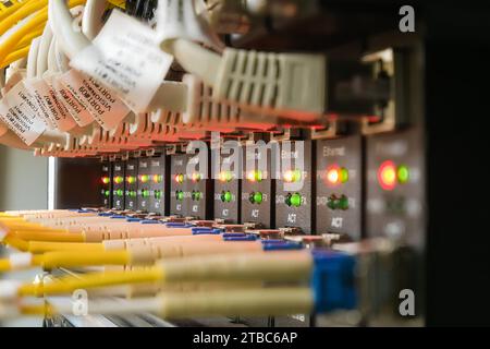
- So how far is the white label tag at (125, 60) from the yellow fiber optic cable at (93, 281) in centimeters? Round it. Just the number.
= 6
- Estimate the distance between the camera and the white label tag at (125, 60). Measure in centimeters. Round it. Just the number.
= 24
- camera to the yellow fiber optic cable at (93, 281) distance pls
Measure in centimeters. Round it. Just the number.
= 20
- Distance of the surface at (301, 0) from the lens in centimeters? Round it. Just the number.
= 20
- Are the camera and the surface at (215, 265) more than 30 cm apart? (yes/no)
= no
